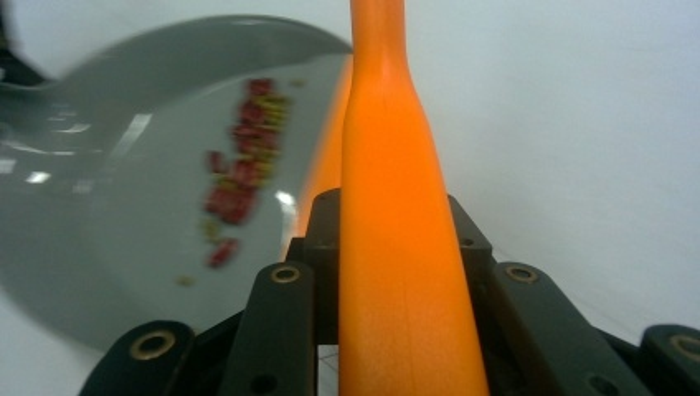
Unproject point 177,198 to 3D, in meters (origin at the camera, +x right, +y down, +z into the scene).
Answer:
(-0.088, 0.000, 0.183)

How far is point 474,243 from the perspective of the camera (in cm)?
8.2

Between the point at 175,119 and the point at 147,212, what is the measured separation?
6.3 centimetres

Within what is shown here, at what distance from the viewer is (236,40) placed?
0.24 meters

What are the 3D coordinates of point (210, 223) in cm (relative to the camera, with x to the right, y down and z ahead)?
(-6.7, 1.2, 17.4)

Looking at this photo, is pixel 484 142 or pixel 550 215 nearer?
pixel 550 215

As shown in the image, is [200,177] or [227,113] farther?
[227,113]

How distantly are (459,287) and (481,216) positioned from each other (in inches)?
3.21

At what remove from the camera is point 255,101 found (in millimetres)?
213

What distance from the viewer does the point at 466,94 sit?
0.18 meters

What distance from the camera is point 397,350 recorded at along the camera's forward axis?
62 millimetres

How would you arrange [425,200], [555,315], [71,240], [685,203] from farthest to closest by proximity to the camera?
[71,240] > [685,203] > [425,200] > [555,315]

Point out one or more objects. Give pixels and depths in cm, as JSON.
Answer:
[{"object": "orange handle", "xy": [397, 248], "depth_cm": 7.4}, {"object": "pan", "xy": [124, 205], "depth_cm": 18.8}]

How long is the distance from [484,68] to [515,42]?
27 mm

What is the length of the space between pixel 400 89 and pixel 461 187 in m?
0.07

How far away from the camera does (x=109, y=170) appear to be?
203mm

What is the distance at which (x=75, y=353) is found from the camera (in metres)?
0.15

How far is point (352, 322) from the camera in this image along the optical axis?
6.6cm
